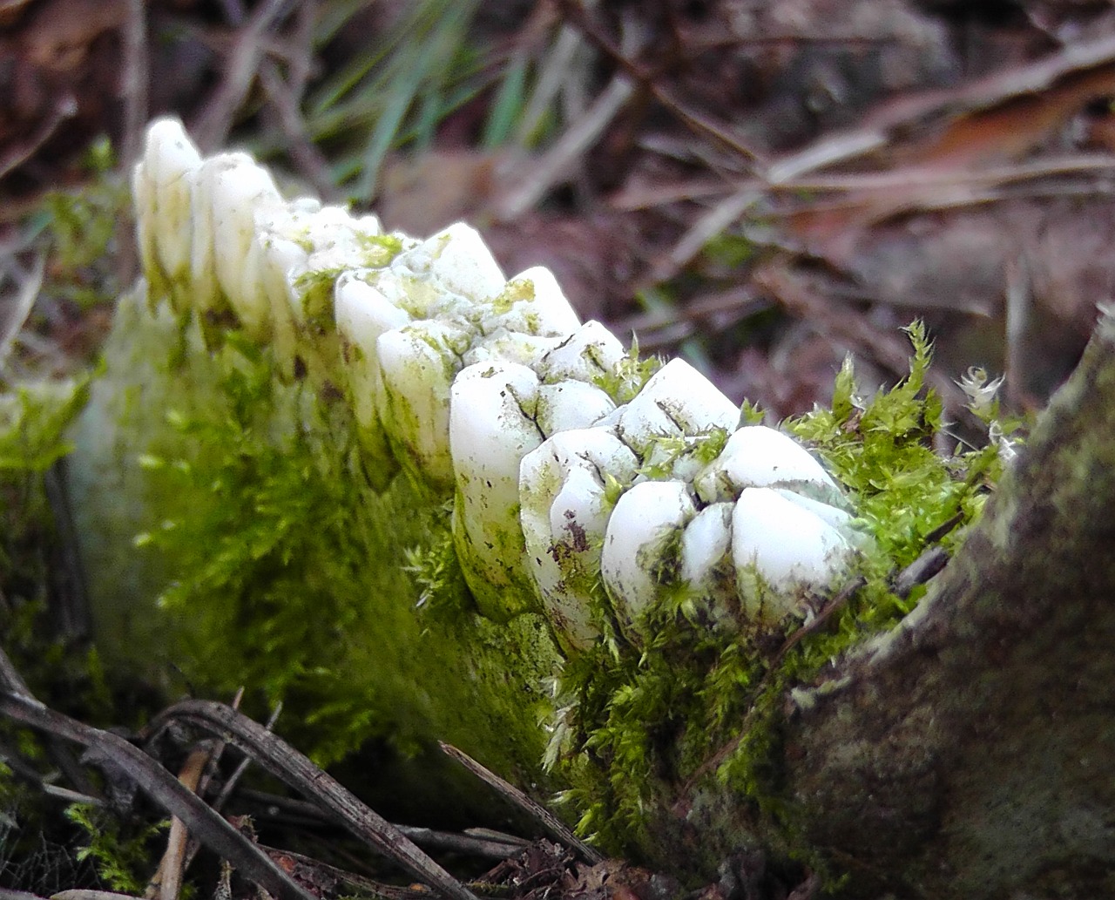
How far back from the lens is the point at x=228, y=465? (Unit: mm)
About 175 mm
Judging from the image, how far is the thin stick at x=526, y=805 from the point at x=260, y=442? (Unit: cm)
About 5.4 cm
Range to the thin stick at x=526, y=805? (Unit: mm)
About 140 mm
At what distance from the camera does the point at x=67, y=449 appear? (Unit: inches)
About 7.8 in
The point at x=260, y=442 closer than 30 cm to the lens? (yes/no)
Yes
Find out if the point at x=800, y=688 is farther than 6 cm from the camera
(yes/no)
Yes
